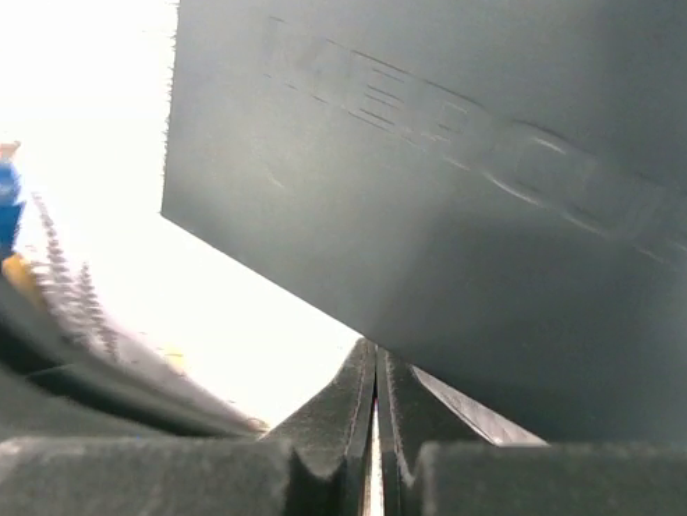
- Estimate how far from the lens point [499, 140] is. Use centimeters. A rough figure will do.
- Somewhere near 10cm.
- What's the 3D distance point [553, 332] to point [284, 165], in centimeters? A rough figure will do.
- Around 7cm.
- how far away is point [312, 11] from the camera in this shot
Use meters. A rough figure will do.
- It's roughly 0.11m from the lens.
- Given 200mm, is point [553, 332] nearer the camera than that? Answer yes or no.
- yes
